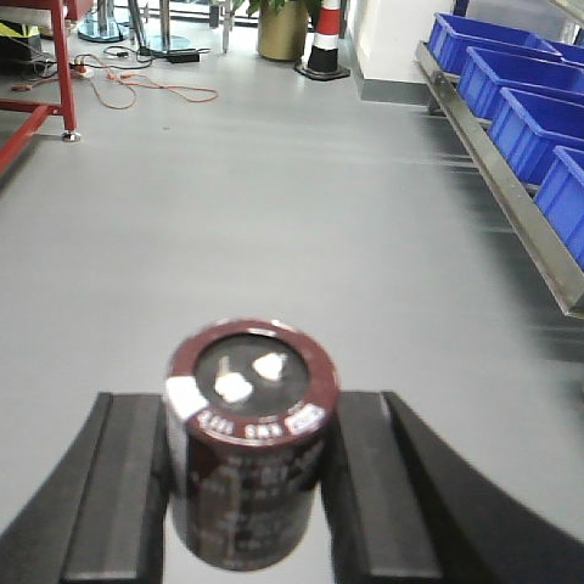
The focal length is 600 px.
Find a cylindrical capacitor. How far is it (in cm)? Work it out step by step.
Position in the image: (252, 383)
Opposite edges: (169, 445), (323, 445)
Size in pixels = 323 − 169 = 154 px
Actual size ≈ 2.8 cm
Distance from the camera = focal length × actual size / size in pixels = 600 × 2.8 / 154 = 10.9 cm
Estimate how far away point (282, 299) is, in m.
1.790
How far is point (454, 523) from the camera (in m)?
0.082
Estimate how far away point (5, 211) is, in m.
2.063
